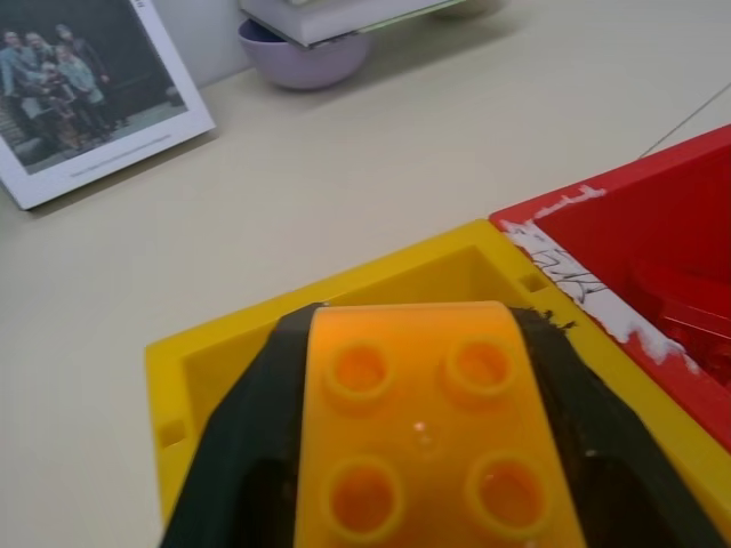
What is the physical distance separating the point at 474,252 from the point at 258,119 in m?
0.33

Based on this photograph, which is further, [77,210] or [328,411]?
[77,210]

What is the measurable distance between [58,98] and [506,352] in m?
0.39

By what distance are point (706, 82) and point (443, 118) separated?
215mm

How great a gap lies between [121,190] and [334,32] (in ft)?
0.69

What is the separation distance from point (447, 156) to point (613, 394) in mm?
280

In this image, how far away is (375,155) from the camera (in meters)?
0.34

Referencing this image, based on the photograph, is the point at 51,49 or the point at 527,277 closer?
the point at 527,277

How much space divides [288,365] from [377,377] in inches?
0.57

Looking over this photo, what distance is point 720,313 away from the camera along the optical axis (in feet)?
0.57

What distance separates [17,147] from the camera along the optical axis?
32.5 cm

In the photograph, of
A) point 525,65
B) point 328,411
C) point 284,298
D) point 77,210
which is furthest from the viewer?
point 525,65

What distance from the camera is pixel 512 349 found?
70 millimetres

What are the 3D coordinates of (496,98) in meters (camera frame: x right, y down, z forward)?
(0.111, -0.150, 0.377)

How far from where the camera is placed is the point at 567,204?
14.9 cm

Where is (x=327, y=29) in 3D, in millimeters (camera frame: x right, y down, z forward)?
(-29, -193, 348)

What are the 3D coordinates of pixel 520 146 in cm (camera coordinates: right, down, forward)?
(11.2, -9.3, 32.3)

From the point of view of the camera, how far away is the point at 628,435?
0.204 feet

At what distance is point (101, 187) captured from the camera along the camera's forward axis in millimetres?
366

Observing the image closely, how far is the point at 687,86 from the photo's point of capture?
0.36m

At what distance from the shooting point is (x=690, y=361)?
0.10 m

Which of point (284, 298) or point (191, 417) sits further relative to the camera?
point (284, 298)

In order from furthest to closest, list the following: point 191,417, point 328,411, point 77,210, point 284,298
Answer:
point 77,210 → point 284,298 → point 191,417 → point 328,411
